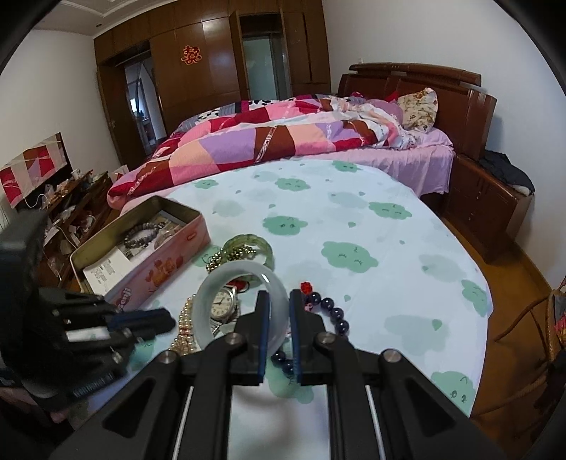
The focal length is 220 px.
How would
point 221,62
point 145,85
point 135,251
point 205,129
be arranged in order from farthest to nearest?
point 145,85
point 221,62
point 205,129
point 135,251

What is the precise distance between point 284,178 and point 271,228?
0.153m

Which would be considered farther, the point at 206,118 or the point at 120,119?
the point at 120,119

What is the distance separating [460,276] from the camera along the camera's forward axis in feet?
0.610

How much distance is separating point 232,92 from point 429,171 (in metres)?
2.828

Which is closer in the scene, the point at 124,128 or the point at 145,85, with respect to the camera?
the point at 124,128

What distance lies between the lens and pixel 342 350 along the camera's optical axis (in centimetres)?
6.9

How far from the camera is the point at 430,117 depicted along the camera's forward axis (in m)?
0.985

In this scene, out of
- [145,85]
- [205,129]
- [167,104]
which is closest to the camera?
[205,129]

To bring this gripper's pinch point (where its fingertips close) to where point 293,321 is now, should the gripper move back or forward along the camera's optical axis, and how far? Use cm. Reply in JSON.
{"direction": "back", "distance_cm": 3.7}

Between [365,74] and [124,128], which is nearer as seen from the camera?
[365,74]

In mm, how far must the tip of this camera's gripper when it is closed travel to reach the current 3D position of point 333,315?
84

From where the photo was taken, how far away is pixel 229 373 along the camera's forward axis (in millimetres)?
63

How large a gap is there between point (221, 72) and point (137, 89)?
1.947 meters

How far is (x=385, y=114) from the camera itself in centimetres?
101.5

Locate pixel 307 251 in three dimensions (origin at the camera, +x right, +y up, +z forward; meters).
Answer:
(0.039, -0.012, 0.265)

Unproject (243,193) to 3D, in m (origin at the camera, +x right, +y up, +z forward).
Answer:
(-0.061, 0.091, 0.396)

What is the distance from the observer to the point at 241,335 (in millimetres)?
79

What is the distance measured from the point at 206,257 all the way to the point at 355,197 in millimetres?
251

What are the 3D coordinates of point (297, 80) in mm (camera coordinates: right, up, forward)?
(317, 2374, 2543)

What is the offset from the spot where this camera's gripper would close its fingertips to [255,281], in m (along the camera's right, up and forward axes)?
(-0.024, -0.009, 0.112)

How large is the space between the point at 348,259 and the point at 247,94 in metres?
3.039

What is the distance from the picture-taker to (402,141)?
0.929 m

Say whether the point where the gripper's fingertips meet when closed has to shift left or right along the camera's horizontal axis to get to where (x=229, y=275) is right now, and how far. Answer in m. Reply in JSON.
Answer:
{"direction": "left", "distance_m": 0.034}

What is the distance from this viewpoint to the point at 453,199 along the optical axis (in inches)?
40.12

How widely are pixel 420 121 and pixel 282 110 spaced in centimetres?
89.9

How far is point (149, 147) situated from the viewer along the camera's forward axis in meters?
3.431
